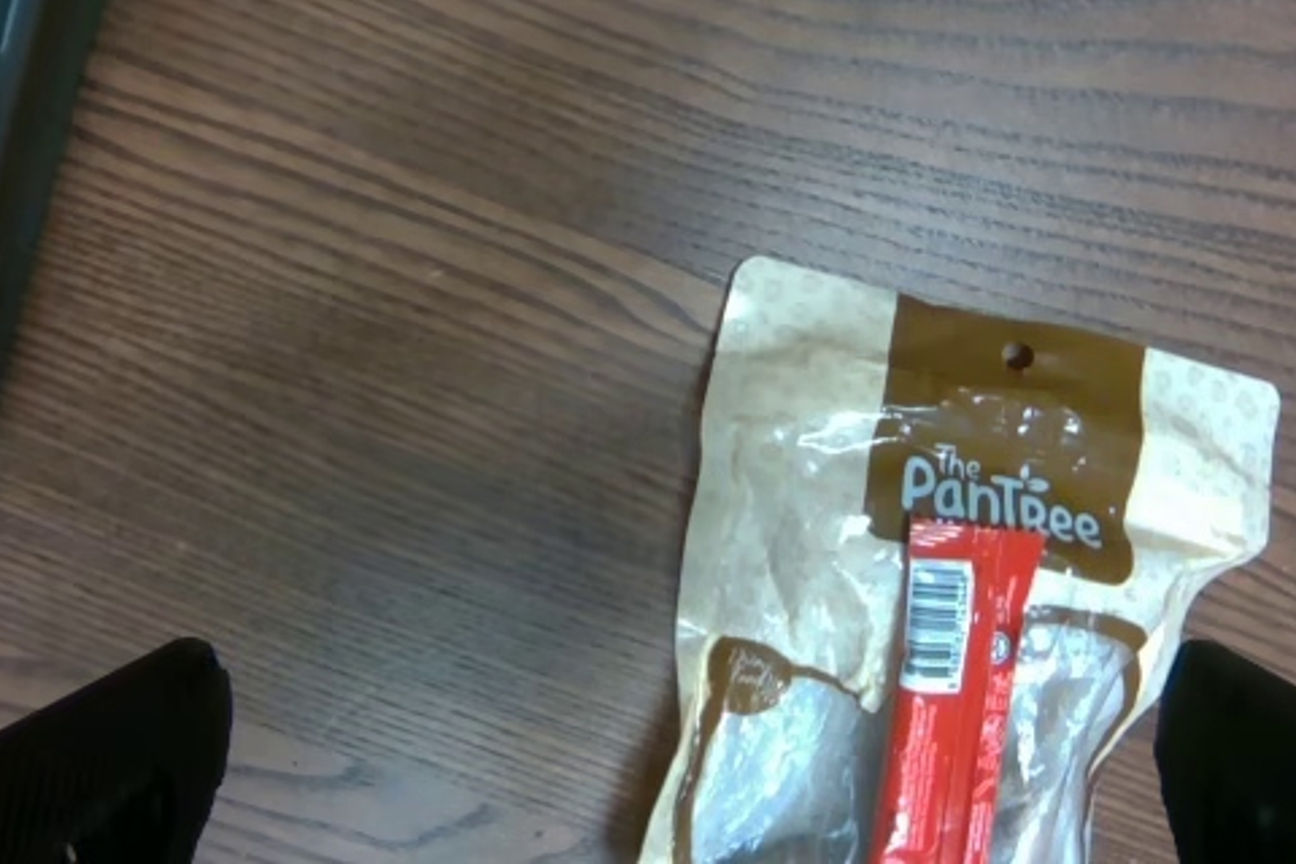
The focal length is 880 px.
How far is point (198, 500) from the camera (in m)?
0.237
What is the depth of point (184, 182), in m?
0.226
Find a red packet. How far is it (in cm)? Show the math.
Position in the image: (967, 562)
Edges: (900, 690), (1007, 703)
Size in the image = sqrt((1007 - 900)^2 + (703 - 690)^2) = 108 px
Actual size ≈ 2.7 cm
Depth = focal length * actual size / size in the image = 880 * 2.7 / 108 = 22.0 cm
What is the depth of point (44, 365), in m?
0.232
